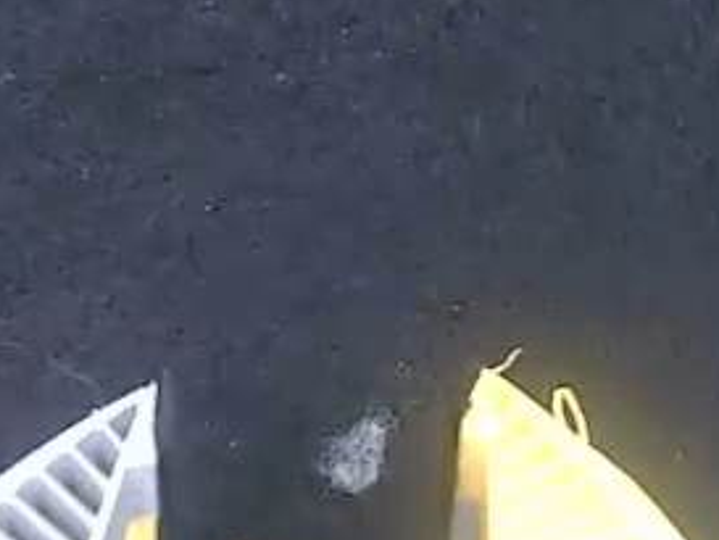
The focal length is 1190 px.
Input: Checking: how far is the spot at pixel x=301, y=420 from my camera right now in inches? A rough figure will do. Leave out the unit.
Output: 7
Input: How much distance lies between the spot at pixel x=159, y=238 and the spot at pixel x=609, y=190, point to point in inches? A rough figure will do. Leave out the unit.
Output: 3
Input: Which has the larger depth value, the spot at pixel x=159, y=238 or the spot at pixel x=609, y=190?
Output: spot at pixel x=609, y=190
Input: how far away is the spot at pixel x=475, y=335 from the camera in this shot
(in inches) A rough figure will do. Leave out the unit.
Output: 7
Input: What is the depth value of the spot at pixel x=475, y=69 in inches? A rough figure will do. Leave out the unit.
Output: 7
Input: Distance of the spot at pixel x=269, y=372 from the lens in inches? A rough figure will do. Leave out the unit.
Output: 7
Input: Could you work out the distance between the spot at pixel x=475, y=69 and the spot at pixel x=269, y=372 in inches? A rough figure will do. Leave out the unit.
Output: 2
